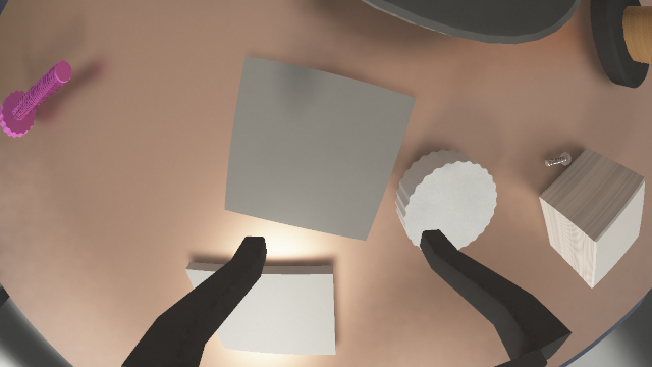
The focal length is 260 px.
Where is the tile at (313, 148) left-right relative to the gripper fingers, and how far?
-> 0.014 m left
Must the end effector translate rightward to align with the bolt at (49, 86)?
(a) Yes (b) No
-> (b)
What's the left/right, up/down, in/out move that gets the jaws onto the bolt at (562, 159)?
(a) 0.160 m left, 0.030 m down, 0.034 m forward (b) 0.160 m right, 0.030 m up, 0.034 m forward (c) 0.160 m left, 0.030 m up, 0.034 m forward (d) 0.160 m right, 0.030 m down, 0.034 m forward
-> (b)
Relative move from jaws to the tile at (279, 311)?
(a) 0.042 m left, 0.092 m up, 0.038 m forward (b) 0.042 m left, 0.092 m down, 0.038 m forward (c) 0.042 m right, 0.092 m down, 0.038 m forward (d) 0.042 m right, 0.092 m up, 0.038 m forward
-> (b)
Which way, and how far, should the hand shift sideways to be centered on the cap at (446, 198)?
(a) 0.056 m right (b) 0.056 m left
-> (a)
In the end effector's frame, what displacement reaches the cube at (593, 213)?
(a) 0.159 m left, 0.008 m up, 0.007 m back (b) 0.159 m right, 0.008 m up, 0.007 m back
-> (b)
